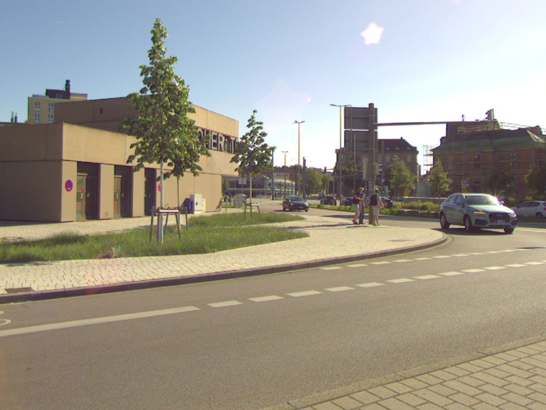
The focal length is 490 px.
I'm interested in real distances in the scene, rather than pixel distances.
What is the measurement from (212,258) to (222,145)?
31.2 metres

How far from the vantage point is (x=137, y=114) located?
43.3 ft

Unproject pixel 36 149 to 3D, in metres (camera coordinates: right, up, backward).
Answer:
(-11.40, 2.52, -22.53)

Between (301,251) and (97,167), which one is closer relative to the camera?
(301,251)

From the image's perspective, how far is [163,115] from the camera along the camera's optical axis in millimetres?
12716

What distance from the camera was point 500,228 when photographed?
21131 mm

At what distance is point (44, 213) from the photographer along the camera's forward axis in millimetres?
22423

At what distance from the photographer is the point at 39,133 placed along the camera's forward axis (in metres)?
22.4

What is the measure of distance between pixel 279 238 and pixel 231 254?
188 inches

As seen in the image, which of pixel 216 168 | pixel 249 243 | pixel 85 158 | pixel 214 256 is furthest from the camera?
pixel 216 168

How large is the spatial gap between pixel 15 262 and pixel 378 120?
2124 cm

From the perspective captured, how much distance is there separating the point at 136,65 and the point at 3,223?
1122 cm

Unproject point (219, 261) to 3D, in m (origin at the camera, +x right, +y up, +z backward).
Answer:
(-1.08, -1.07, -9.73)

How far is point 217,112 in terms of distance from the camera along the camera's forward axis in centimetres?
3902

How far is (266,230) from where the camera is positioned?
16.8 m

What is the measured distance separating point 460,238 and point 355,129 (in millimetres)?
11442

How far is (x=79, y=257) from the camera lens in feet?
34.6

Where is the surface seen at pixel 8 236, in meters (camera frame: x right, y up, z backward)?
(-8.53, -1.00, -15.13)

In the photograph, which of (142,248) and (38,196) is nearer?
(142,248)

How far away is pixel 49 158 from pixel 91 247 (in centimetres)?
1269

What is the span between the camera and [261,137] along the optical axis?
27.1 m

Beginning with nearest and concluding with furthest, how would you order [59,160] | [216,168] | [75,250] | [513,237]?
1. [75,250]
2. [513,237]
3. [59,160]
4. [216,168]
